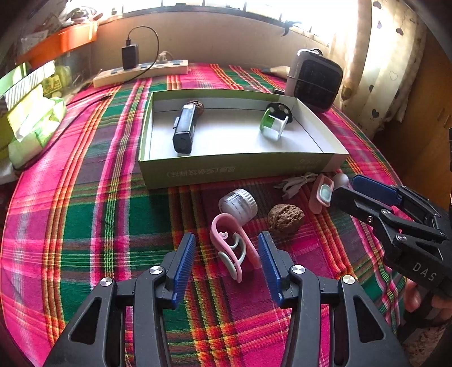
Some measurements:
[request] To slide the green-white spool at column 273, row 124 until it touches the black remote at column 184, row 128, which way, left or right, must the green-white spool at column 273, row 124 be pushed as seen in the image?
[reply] left
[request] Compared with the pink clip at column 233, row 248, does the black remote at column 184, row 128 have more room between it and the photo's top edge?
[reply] no
